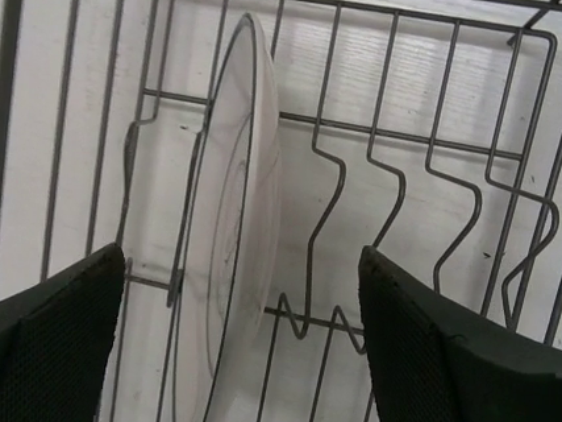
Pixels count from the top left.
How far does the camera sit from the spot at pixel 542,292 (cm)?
29.4 cm.

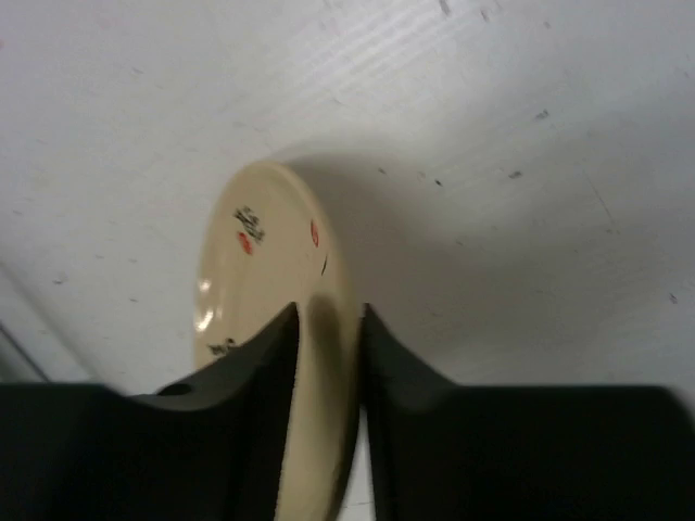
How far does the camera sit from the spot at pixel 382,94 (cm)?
16.6 cm.

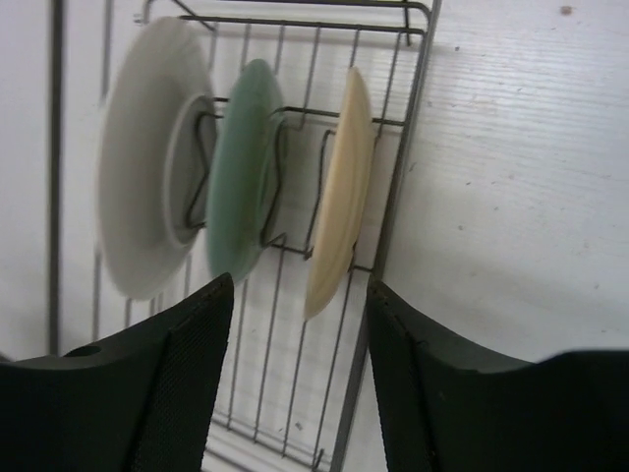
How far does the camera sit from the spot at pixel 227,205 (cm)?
20.6 cm.

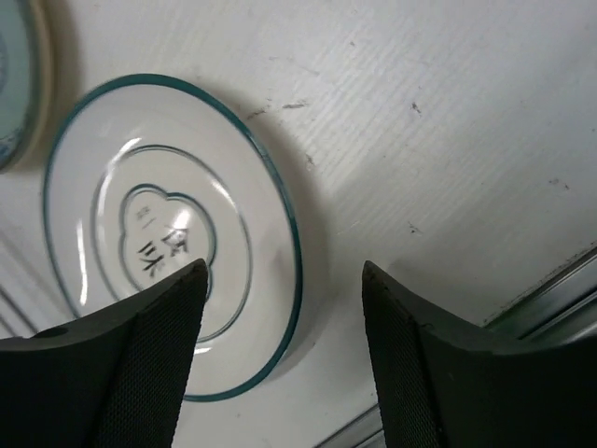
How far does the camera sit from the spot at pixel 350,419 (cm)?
19.0 cm.

